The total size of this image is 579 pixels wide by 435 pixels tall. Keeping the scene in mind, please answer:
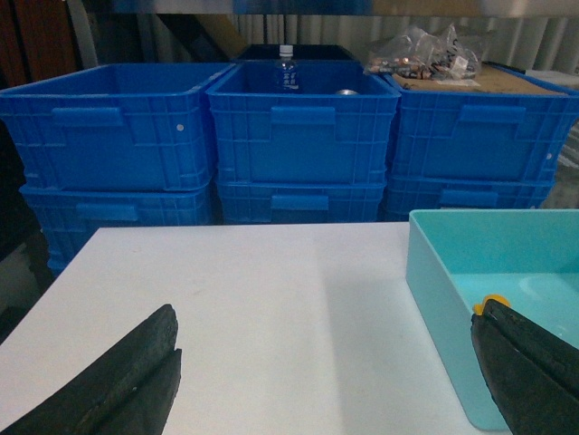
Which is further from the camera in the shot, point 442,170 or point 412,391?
point 442,170

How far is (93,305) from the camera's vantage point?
0.463 m

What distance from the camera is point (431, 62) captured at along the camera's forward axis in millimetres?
799

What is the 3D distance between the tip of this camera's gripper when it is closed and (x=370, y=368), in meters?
0.313

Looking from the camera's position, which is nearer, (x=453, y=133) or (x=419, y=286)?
(x=419, y=286)

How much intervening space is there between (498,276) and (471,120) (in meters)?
0.280

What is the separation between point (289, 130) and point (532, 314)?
43.3cm

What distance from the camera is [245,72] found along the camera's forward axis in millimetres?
922

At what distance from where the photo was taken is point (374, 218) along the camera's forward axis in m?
0.702

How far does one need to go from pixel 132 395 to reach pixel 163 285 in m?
0.449

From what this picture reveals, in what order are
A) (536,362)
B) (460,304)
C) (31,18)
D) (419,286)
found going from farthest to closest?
(31,18) → (419,286) → (460,304) → (536,362)

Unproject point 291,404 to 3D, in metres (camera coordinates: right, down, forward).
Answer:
(-0.007, 0.168, 0.344)

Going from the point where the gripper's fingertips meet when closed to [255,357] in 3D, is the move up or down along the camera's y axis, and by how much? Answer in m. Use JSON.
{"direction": "down", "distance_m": 0.118}

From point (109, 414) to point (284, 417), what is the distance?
0.973 feet

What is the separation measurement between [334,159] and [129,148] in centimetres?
33.4

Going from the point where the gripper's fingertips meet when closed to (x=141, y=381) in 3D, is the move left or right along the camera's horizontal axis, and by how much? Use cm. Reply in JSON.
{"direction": "left", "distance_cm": 4.4}

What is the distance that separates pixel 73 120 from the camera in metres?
0.545

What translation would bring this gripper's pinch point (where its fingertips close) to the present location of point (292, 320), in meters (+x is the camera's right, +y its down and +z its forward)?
(-0.016, 0.090, 0.340)

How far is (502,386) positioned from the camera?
0.092m

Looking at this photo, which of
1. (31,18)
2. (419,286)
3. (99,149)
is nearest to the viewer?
(419,286)

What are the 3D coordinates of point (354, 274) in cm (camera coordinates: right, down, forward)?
(7.8, 6.7, 51.7)

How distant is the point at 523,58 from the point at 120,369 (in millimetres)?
2553

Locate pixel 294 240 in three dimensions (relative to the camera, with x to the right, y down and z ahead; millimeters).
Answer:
(-7, 23, 590)

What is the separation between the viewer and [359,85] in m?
0.879

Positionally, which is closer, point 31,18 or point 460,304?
point 460,304

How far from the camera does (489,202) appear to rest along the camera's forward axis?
0.693 meters

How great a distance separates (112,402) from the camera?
7.1cm
